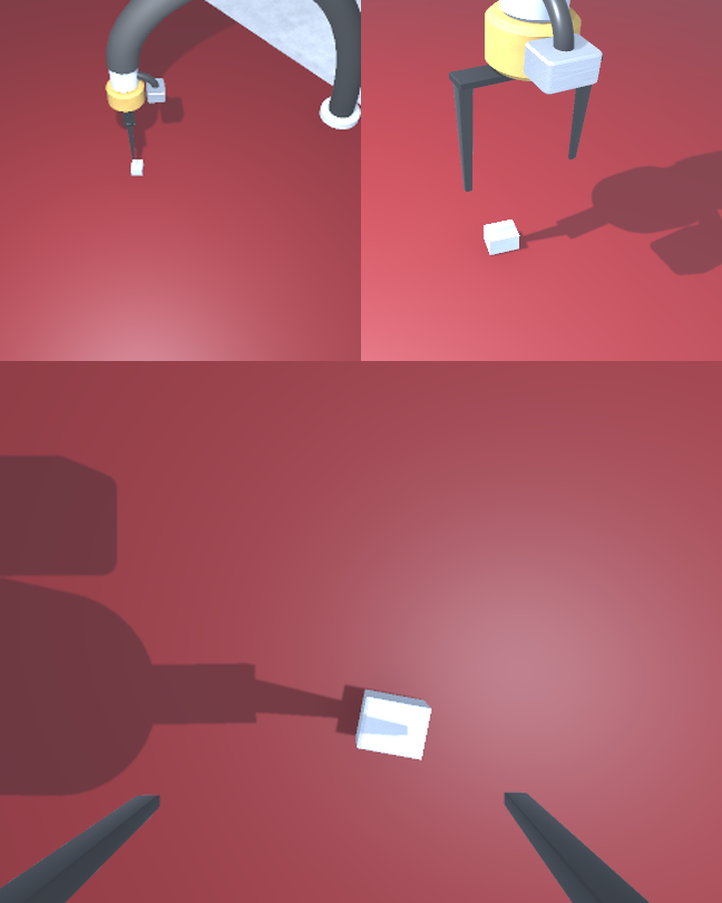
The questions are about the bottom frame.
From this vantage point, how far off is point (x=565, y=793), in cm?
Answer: 20.3cm
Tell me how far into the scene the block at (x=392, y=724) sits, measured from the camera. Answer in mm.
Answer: 178mm
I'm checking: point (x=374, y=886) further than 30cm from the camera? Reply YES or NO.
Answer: NO
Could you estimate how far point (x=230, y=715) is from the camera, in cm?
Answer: 19.8cm
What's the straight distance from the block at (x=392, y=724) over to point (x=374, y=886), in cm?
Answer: 8.8cm
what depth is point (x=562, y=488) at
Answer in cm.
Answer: 19.8cm
